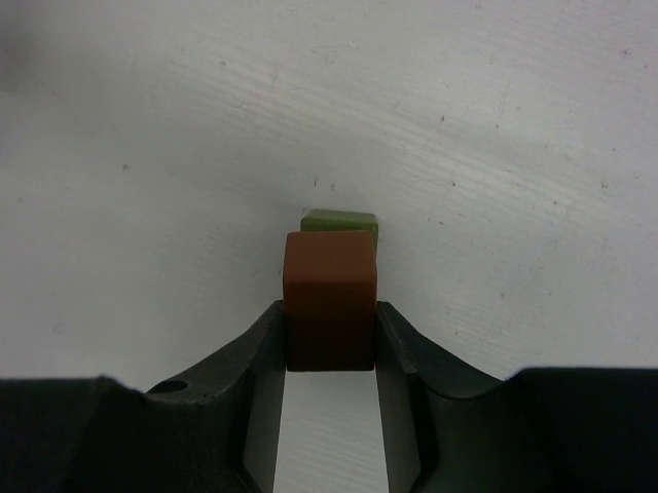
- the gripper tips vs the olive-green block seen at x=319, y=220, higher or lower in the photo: Lower.
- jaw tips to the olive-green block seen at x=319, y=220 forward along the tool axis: 1.0 inches.
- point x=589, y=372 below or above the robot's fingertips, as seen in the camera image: Below.
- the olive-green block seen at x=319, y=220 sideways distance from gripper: Left 0.2 inches.
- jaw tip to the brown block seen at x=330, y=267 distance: 1.0 inches.
